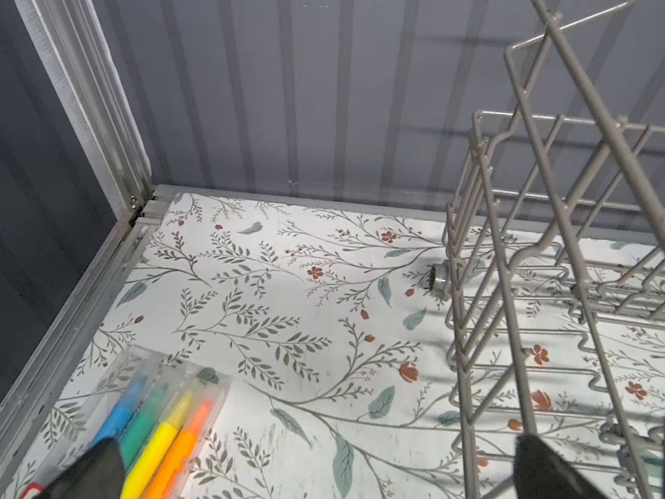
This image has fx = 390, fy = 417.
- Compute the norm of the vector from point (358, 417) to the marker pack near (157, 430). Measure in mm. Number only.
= 151
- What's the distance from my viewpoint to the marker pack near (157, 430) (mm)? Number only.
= 288
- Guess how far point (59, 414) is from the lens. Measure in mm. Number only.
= 307
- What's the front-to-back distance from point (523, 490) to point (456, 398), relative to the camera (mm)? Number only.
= 234
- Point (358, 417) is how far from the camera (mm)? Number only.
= 314
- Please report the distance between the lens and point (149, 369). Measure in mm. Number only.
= 319
